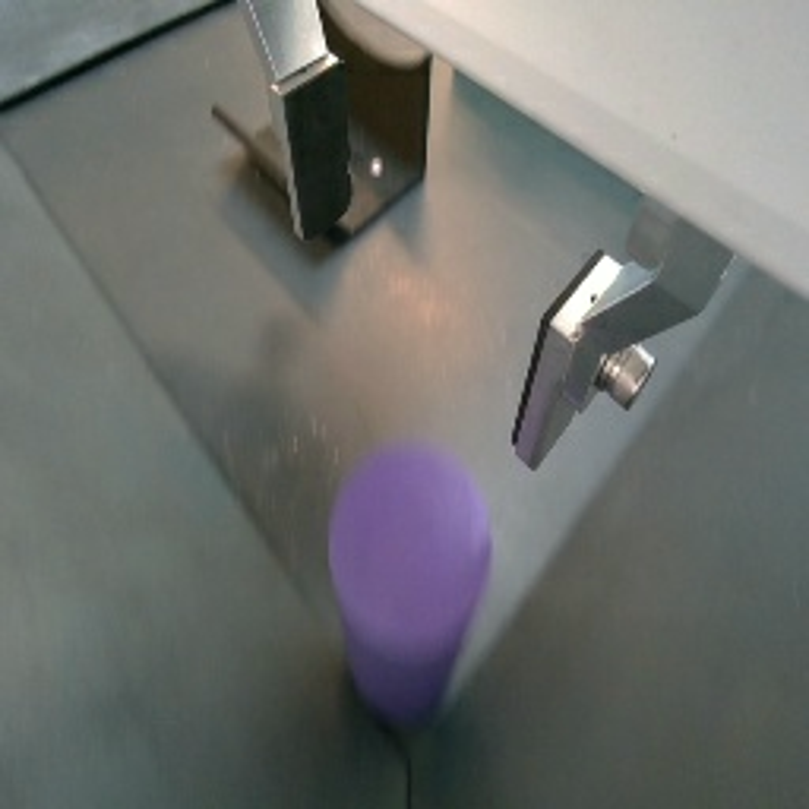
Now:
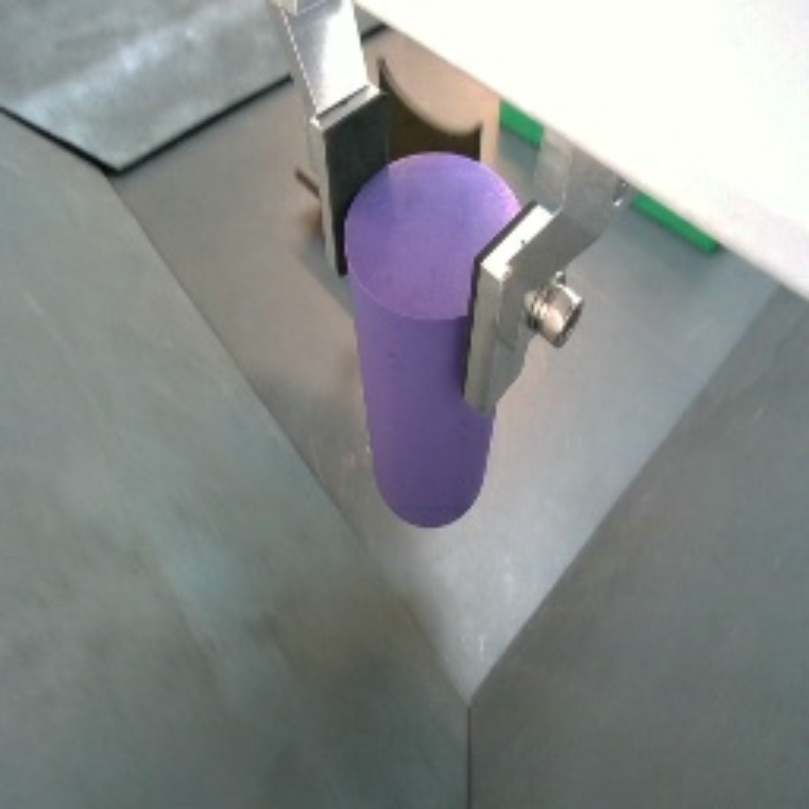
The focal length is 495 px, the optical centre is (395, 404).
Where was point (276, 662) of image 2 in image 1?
[132, 764]
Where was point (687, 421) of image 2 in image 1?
[671, 405]
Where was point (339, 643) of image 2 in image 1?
[236, 714]
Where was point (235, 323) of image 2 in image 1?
[137, 291]
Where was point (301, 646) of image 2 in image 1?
[177, 730]
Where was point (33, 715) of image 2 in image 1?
out of view
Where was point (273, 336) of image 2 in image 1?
[183, 306]
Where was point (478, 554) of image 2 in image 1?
hidden
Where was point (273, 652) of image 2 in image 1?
[129, 750]
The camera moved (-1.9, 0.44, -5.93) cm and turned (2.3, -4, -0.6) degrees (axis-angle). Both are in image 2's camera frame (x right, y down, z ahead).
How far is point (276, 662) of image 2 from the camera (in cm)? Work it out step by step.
Match in image 1: (132, 764)
Lens distortion: small, but non-square pixels can throw off triangulation
Estimated depth ~ 20.6 cm
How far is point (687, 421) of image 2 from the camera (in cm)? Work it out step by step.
Match in image 1: (671, 405)
Lens distortion: small
With the camera's turn undone = (671, 405) rotated by (-2.3, 4, 0.6) degrees = (718, 429)
Shift in x = 718 - 687 = 31 px
Pixels from centre = 718 - 395 = 323 px
Depth = (focal length * move right - pixels from centre * move ahead) / shift = (495 * (-1.9) - 323 * (-5.93)) / 31 = (-940.5 - (-1915.39)) / 31 = 974.89 / 31 = 31.4 cm
